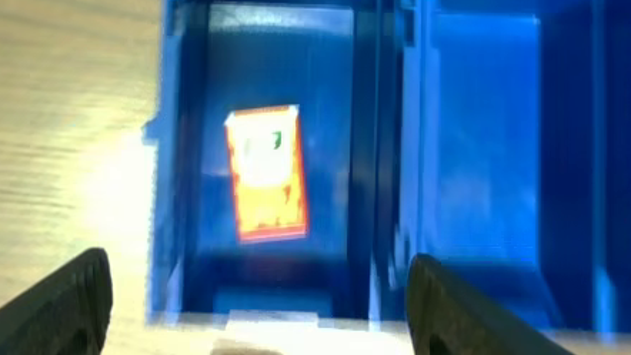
Q1. Pick whichever of the orange box at [263, 129] and the blue tray at [488, 62] is closer to the fingertips. Answer in JSON.
A1. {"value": "orange box"}

